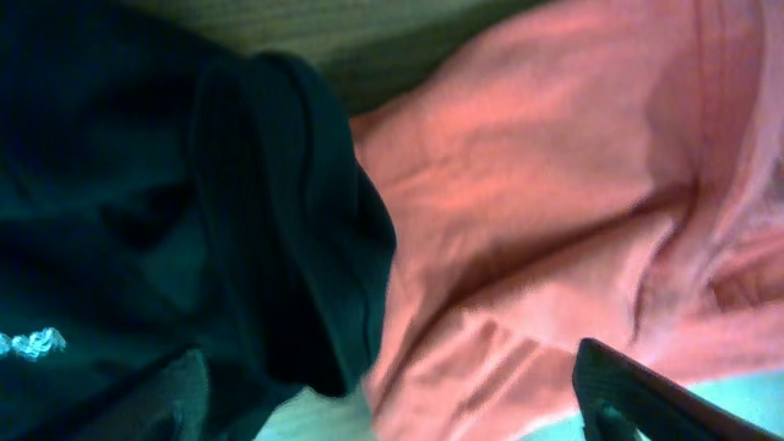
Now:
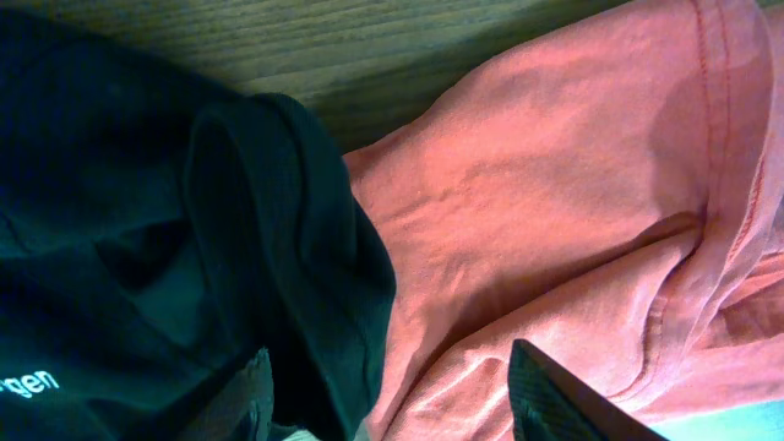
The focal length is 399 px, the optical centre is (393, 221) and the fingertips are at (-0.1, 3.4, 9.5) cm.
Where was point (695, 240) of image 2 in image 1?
[687, 211]
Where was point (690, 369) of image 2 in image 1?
[679, 338]
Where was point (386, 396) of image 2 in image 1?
[385, 356]
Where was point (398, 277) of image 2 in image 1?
[399, 240]
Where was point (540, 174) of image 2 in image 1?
[538, 142]
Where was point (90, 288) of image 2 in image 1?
[97, 247]
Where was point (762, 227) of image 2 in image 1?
[752, 198]
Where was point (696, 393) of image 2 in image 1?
[685, 362]
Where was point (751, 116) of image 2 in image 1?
[744, 88]
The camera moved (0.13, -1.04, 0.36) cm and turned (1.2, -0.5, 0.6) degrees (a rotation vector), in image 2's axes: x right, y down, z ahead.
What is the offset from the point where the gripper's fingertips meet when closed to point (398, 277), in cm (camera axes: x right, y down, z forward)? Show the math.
In image 1: (399, 240)
Lens distortion: small
Corrected for the turn = (399, 240) rotated by (-1.2, 0.5, -0.6) degrees = (403, 248)
Parallax in y = 248 - 277 = -29 px
Pixels from centre = 248 - 221 = 27 px
Depth = (focal length · move down - pixels from centre · move ahead) / parallax = (399 · (-1.04) - 27 · 0.36) / (-29) = (-414.96 - 9.72) / (-29) = -424.68 / (-29) = 14.6 cm
Right of the camera = (x - centre x) · depth / focal length = (398 - 393) · 14.6 / 399 = 0.2 cm
Down from the camera = (y - centre y) · depth / focal length = (277 - 221) · 14.6 / 399 = 2.0 cm
From the fingertips = (right, down, depth) - fingertips = (0.2, 2.0, 14.6) - (-0.1, 3.4, 9.5) = (0.3, -1.4, 5.1) cm
If I closed now, would that point be between the fingertips? no
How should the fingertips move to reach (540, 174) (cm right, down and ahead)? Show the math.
In image 1: (538, 142)
Lens distortion: small
Corrected for the turn = (538, 142) rotated by (-1.2, 0.5, -0.6) degrees = (541, 149)
Parallax in y = 149 - 174 = -25 px
Pixels from centre = 149 - 221 = -72 px
Depth = (focal length · move down - pixels from centre · move ahead) / parallax = (399 · (-1.04) - (-72) · 0.36) / (-25) = (-414.96 - (-25.92)) / (-25) = -389.04 / (-25) = 15.6 cm
Right of the camera = (x - centre x) · depth / focal length = (540 - 393) · 15.6 / 399 = 5.7 cm
Down from the camera = (y - centre y) · depth / focal length = (174 - 221) · 15.6 / 399 = -1.8 cm
From the fingertips = (right, down, depth) - fingertips = (5.7, -1.8, 15.6) - (-0.1, 3.4, 9.5) = (5.8, -5.2, 6.1) cm
If I closed now, would that point be between the fingertips? no
